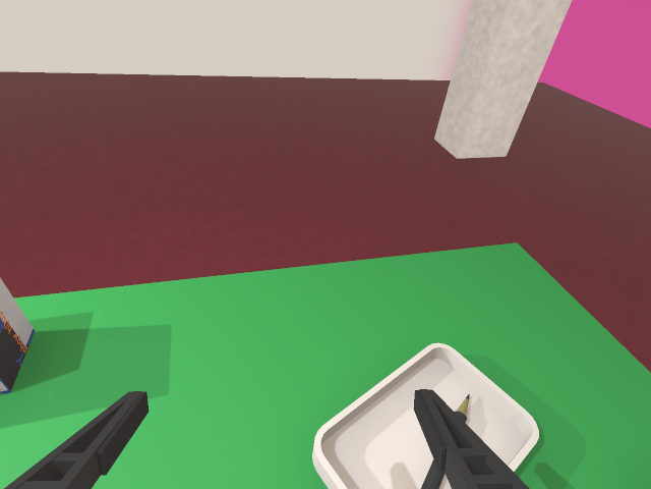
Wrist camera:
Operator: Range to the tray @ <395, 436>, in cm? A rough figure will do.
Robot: 28 cm from the camera.
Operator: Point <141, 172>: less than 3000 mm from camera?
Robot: yes
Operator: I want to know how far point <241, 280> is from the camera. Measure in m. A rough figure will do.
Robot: Depth: 0.41 m.
